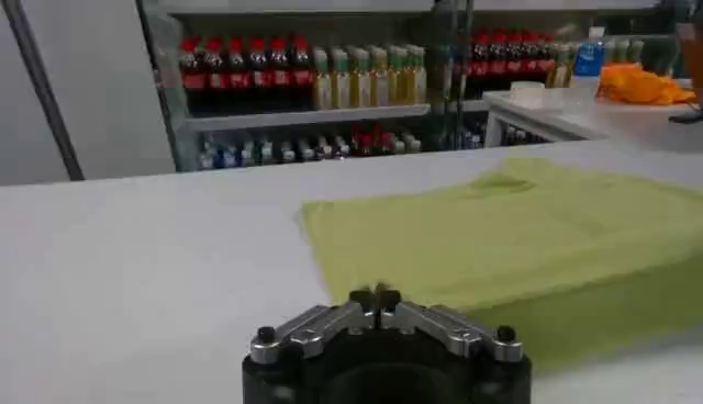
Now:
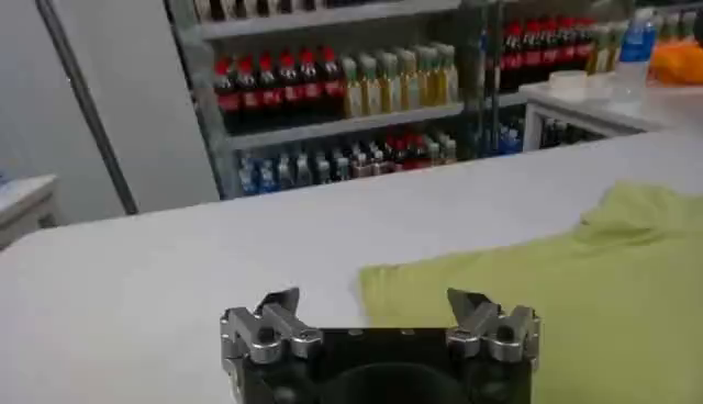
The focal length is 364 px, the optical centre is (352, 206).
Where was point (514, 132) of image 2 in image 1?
[477, 137]
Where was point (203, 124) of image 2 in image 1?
[165, 103]
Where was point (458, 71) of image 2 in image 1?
[427, 73]
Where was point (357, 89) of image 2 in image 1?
[327, 81]
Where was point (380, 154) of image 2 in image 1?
[346, 148]
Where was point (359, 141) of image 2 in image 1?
[326, 134]
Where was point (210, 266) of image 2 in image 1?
[154, 234]
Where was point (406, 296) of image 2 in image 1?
[351, 269]
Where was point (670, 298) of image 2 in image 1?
[592, 278]
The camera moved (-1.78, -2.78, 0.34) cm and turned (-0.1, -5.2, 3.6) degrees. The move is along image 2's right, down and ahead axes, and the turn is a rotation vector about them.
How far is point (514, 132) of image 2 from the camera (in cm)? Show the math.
Same point in image 1: (477, 137)
Lens distortion: small
Without the rotation = (477, 137) rotated by (0.1, 5.2, -3.6) degrees = (510, 125)
Parallax in y = 125 - 132 = -7 px, too small to triangulate
Depth by eye: about 144.4 cm
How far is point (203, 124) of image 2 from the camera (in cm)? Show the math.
Same point in image 1: (165, 103)
Lens distortion: small
Without the rotation = (165, 103) rotated by (0.1, 5.2, -3.6) degrees = (199, 117)
Parallax in y = 117 - 124 = -7 px, too small to triangulate
Depth by eye: about 114.9 cm
